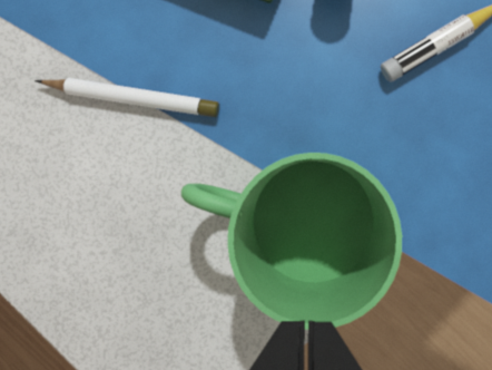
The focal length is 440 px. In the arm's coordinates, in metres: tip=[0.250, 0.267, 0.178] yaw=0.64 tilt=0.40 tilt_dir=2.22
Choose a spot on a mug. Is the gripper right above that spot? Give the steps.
Mug: pixel (308, 237)
Where the gripper would land: (307, 244)
Gap right in the picture ≈ 0.001 m
Gap up in the picture ≈ 0.004 m
Picture right, in the arm's axes = (cos(yaw), sin(yaw)) = (cos(0.64), sin(0.64)) = (0.802, 0.597)
Picture up, in the arm's axes = (-sin(yaw), cos(yaw)) = (-0.597, 0.802)
Move = gap right × picture right + gap up × picture up = 0.001 × (0.802, 0.597) + 0.004 × (-0.597, 0.802) = (-0.002, 0.004) m
Target = tip + move = (0.250, 0.267) + (-0.002, 0.004) = (0.248, 0.271) m
Length of the move = √((-0.002)² + 0.004²) = 0.004 m
Lined up (within 0.02 m)? 0.004 < 0.02, so yes
